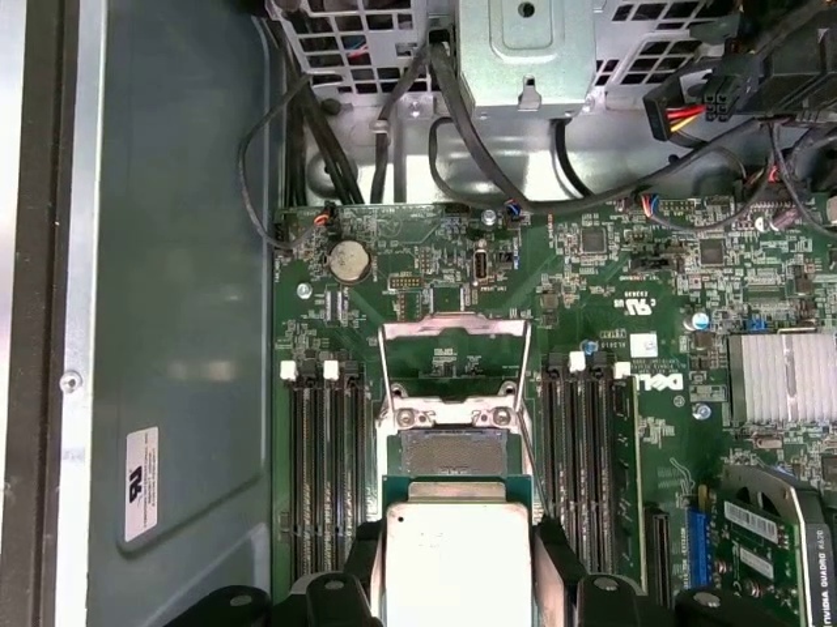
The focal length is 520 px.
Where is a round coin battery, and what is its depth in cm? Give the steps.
Pixel: (347, 261)
Endpoints: (333, 246), (365, 277)
Apparent size = √((365 - 333)² + (277 - 246)²) = 45 px
True size ≈ 2.2 cm
Depth = focal length · true size / apparent size = 520 · 2.2 / 45 = 25.4 cm
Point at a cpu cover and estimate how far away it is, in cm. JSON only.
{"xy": [447, 321], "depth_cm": 25.1}
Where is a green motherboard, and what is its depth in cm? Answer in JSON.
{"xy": [432, 267], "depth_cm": 26.2}
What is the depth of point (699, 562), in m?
0.239
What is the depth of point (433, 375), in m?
0.258
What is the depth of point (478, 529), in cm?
14.8
